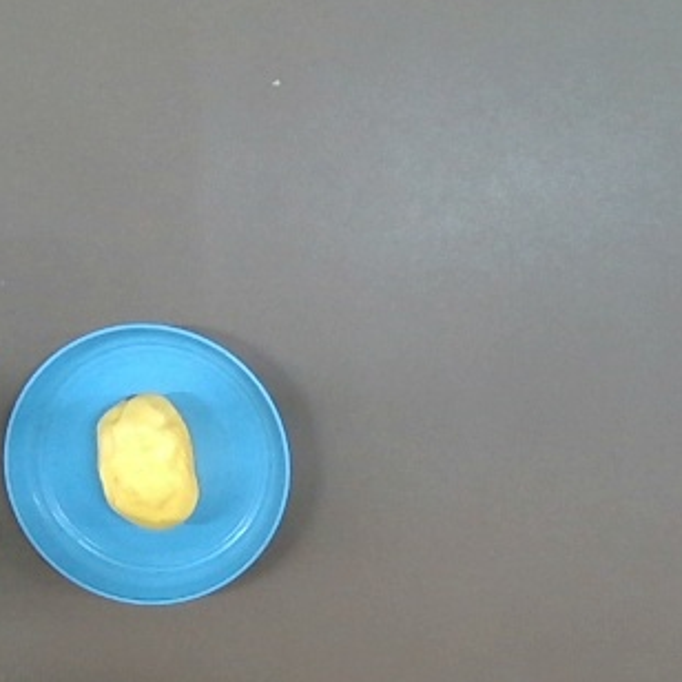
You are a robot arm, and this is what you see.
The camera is 59.4cm above the table.
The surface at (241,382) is 1.7cm above the table.
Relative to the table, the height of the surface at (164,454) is 5.5cm.
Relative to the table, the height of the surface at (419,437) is 0.0cm.
